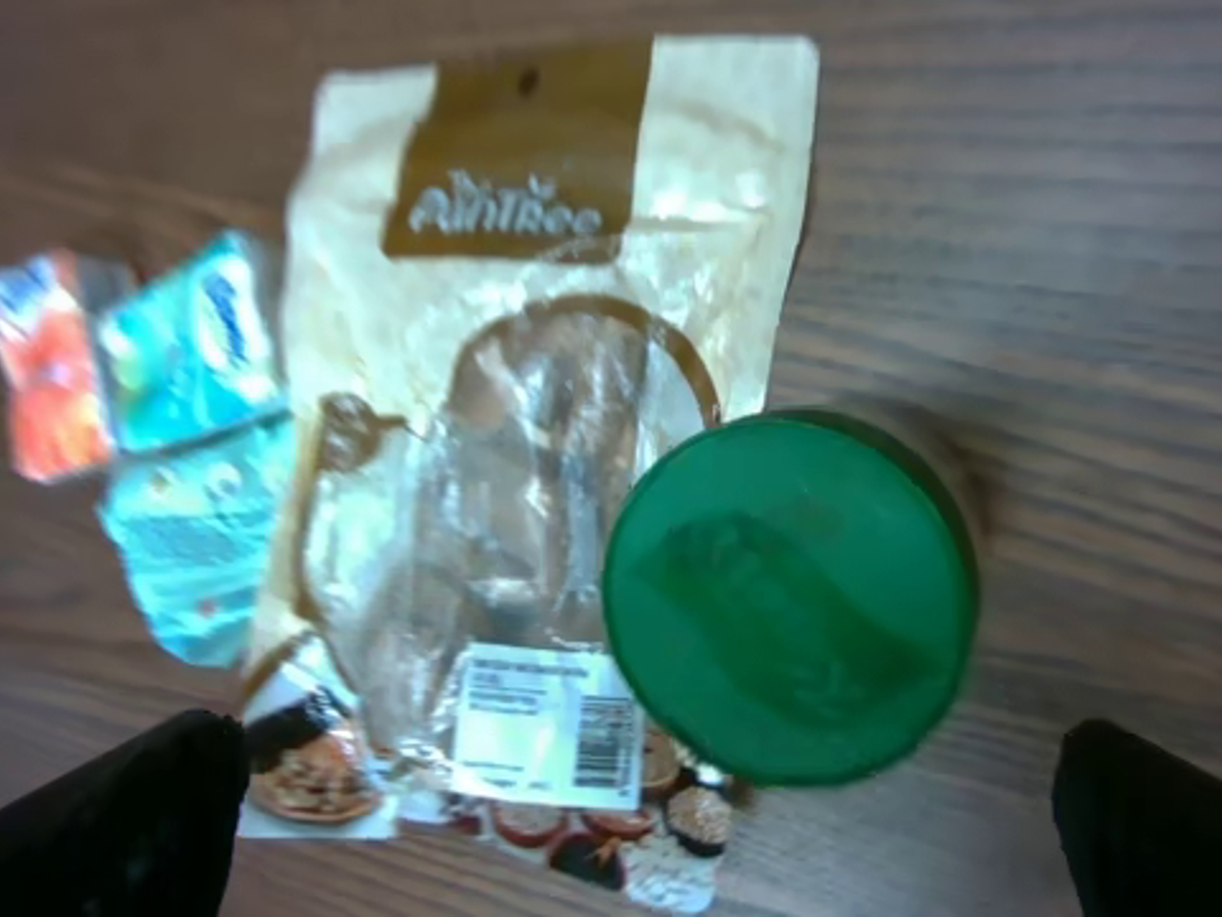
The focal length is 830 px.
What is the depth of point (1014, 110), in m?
0.199
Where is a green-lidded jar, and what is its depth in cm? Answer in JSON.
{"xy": [787, 594], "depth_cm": 13.9}
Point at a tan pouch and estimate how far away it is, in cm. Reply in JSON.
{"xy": [546, 383], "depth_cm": 21.8}
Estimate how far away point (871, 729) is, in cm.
13.7
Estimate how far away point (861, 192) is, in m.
0.213
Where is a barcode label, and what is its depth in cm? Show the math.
Location: (546, 719)
Edge pixels: (455, 720), (642, 734)
Span in pixels = √((642 - 455)² + (734 - 720)²) = 188 px
Actual span ≈ 5.0 cm
Distance from the camera = focal length × actual span / span in pixels = 830 × 5.0 / 188 = 22.1 cm
